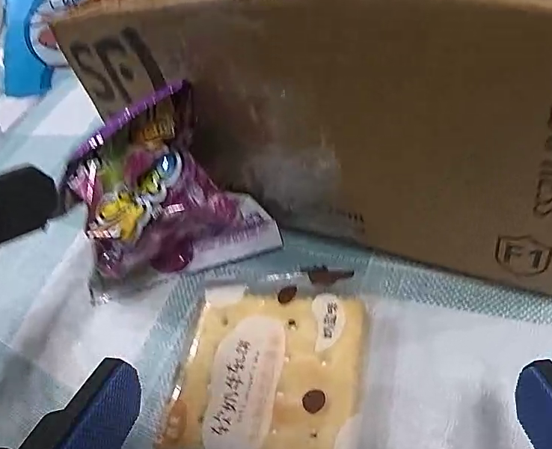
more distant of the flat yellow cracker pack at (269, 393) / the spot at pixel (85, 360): The spot at pixel (85, 360).
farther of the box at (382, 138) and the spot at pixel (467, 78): The box at (382, 138).
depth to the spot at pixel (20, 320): 21 cm.
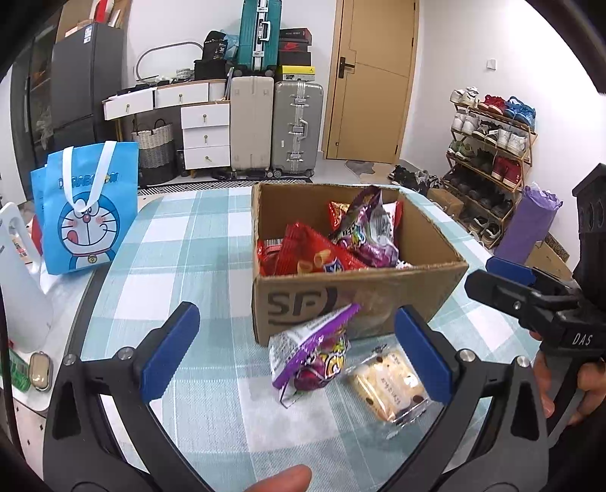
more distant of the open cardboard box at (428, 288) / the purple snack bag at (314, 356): The open cardboard box.
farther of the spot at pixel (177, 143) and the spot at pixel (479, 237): The spot at pixel (177, 143).
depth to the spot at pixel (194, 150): 195 cm.
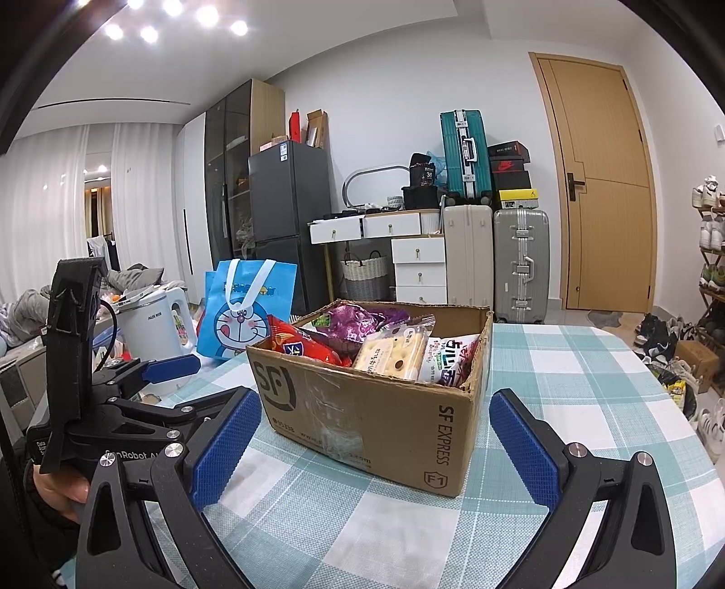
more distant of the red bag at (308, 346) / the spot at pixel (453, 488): The red bag at (308, 346).
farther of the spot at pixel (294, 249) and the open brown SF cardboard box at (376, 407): The spot at pixel (294, 249).
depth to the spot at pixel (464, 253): 176 cm.
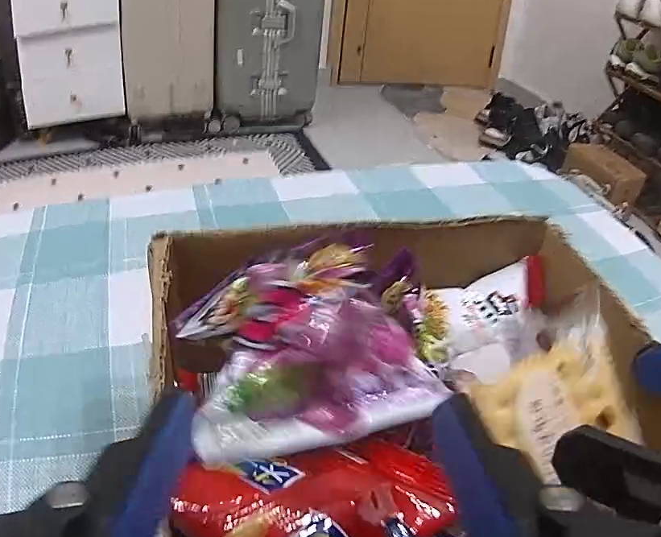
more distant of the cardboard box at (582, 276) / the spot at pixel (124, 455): The cardboard box at (582, 276).
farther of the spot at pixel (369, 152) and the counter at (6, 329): The spot at pixel (369, 152).
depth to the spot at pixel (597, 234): 49 cm.
